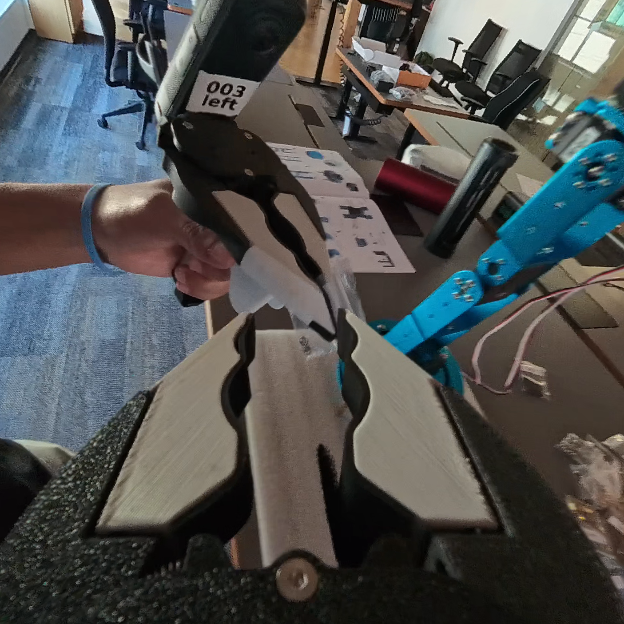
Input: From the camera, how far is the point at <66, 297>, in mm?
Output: 1700 millimeters
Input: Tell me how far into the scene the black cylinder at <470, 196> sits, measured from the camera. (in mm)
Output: 586 millimeters
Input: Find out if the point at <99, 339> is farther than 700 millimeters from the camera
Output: yes
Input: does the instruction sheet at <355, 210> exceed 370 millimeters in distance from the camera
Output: yes
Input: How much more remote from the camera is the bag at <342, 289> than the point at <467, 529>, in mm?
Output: 146 millimeters
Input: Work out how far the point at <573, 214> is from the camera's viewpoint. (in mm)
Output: 187 millimeters
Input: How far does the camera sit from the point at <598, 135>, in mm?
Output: 187 millimeters
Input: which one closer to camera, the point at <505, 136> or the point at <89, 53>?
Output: the point at <505, 136>
